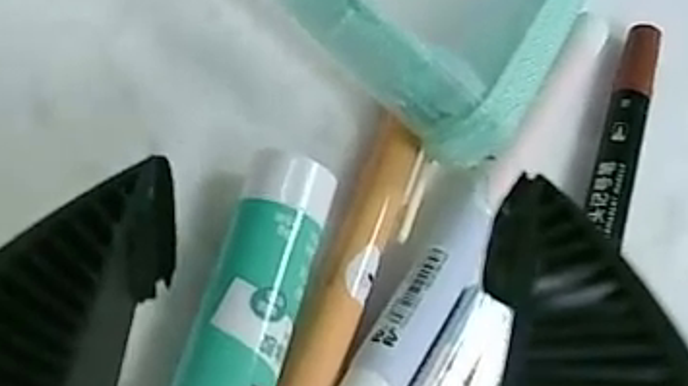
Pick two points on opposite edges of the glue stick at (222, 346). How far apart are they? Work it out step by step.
Real size ≈ 1.9 cm
Endpoints: (190, 337), (281, 363)
Apparent size = √((281 - 190)² + (363 - 337)²) = 95 px
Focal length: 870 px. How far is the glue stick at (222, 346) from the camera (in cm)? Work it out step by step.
Distance from the camera = focal length × real size / apparent size = 870 × 1.9 / 95 = 17.4 cm
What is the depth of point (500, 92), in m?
0.206
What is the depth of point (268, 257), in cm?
17.8
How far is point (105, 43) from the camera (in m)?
0.207
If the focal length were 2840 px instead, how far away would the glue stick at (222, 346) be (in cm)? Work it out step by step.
Distance from the camera = focal length × real size / apparent size = 2840 × 1.9 / 95 = 56.8 cm
